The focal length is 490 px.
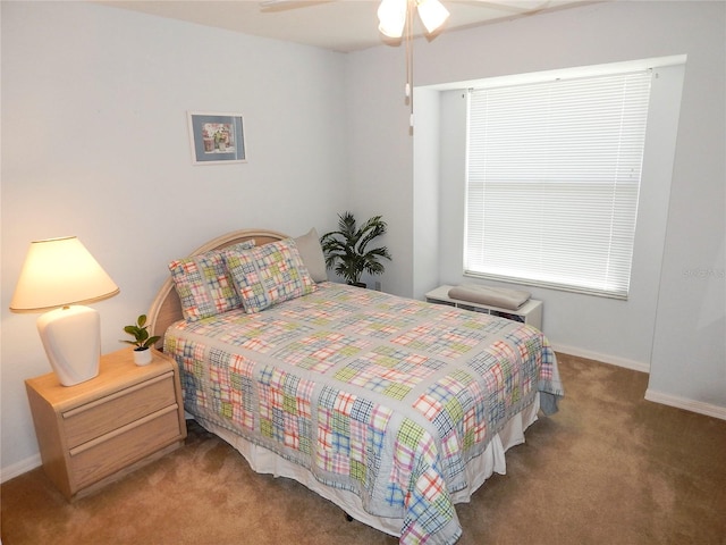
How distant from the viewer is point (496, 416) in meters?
2.40

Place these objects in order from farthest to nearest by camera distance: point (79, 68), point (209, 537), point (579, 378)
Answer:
point (579, 378)
point (79, 68)
point (209, 537)

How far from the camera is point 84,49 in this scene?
2.70 metres

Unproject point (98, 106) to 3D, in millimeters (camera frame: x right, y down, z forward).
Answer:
(-1499, -940, 2787)

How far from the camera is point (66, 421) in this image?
2.30 meters

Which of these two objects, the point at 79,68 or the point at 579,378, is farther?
the point at 579,378

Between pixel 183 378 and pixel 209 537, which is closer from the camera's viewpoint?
pixel 209 537

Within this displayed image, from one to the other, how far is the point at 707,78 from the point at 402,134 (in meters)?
2.08

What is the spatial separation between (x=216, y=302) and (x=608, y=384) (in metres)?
2.72

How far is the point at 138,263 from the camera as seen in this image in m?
3.08

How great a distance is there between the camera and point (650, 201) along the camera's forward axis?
3436 mm

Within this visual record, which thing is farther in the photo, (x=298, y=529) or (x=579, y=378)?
(x=579, y=378)

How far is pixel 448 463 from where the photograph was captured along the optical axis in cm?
200

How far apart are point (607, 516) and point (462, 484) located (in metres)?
0.73

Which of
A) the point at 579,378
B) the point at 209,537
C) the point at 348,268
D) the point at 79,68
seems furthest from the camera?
the point at 348,268

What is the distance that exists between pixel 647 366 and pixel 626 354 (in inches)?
6.0

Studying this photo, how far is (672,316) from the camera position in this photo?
302cm

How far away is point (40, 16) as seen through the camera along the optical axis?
2514mm

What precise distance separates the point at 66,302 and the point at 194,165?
134 centimetres

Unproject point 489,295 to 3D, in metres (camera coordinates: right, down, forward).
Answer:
(1.02, 0.19, 3.96)

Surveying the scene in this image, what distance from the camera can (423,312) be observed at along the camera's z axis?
306 cm

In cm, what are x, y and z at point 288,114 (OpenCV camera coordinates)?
(-59, -125, 388)

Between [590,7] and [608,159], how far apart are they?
41.1 inches
